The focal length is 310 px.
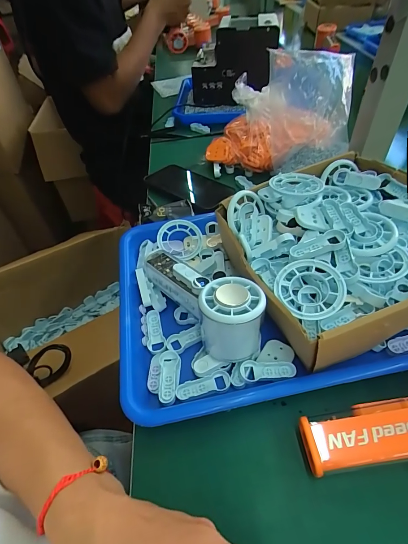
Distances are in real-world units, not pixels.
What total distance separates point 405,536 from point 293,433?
0.09 meters

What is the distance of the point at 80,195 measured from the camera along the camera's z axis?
1.24 m

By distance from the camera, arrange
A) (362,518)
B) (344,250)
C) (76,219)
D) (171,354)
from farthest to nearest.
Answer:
(76,219), (171,354), (344,250), (362,518)

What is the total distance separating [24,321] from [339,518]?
790mm

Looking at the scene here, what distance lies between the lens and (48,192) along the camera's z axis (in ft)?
4.12

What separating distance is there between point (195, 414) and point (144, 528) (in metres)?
0.09

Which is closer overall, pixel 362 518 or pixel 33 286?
pixel 362 518

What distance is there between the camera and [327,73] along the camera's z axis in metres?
0.42

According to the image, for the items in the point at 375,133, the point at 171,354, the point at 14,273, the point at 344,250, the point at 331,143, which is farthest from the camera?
the point at 14,273

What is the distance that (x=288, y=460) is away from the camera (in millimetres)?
246

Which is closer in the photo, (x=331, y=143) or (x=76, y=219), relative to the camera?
(x=331, y=143)

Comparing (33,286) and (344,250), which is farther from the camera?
(33,286)

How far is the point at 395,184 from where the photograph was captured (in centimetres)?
33.7

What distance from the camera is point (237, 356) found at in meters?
0.28

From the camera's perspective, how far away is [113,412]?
0.55m

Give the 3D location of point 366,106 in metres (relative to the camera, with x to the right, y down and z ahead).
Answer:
(0.197, -0.200, 0.373)

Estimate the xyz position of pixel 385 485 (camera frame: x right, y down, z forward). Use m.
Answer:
(0.136, 0.159, 0.231)

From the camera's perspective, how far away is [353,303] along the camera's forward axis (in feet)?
0.85

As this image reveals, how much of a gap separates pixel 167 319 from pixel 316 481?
195 millimetres

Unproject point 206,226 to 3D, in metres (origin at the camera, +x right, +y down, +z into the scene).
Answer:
(0.003, -0.060, 0.405)

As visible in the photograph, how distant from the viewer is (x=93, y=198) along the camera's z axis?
4.041 ft

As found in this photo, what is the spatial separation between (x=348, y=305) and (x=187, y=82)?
0.71 metres

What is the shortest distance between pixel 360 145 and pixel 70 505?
1.552 ft
